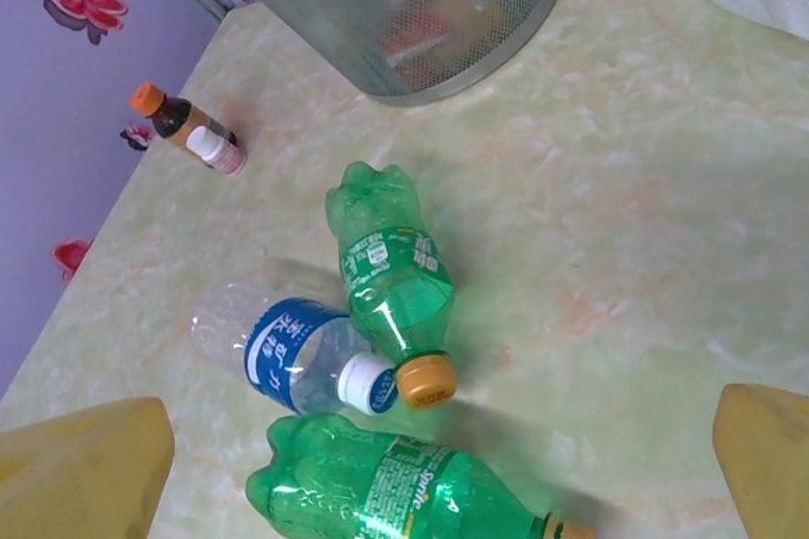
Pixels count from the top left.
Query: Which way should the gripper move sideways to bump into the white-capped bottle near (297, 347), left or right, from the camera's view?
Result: Left
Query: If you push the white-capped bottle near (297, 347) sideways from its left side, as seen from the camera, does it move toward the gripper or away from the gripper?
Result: Toward the gripper
